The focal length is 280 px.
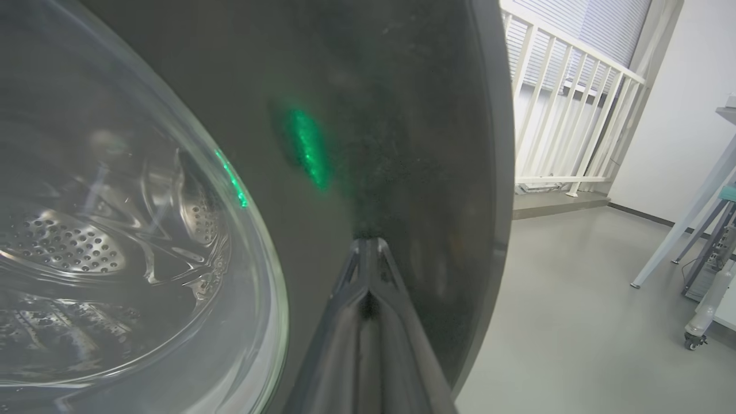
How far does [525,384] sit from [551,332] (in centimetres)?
25.3

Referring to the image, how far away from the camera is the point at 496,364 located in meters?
0.696

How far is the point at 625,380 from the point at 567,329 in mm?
179

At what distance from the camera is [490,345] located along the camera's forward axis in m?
0.753

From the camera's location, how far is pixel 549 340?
79.2cm

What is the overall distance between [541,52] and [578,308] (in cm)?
116.0

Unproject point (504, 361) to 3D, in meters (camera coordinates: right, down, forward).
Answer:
(0.346, 0.413, 0.705)

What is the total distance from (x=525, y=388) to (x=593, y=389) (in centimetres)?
17.5

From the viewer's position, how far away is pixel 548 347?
2.515 feet

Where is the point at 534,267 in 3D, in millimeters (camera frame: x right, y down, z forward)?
(697, 280, 1170)

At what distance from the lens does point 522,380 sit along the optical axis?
658 mm

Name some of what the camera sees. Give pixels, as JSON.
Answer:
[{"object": "steel drum", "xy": [64, 248]}]

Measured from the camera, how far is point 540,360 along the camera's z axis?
72.2 cm

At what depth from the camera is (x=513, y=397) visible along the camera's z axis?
0.614 metres

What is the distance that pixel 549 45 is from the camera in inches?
51.39
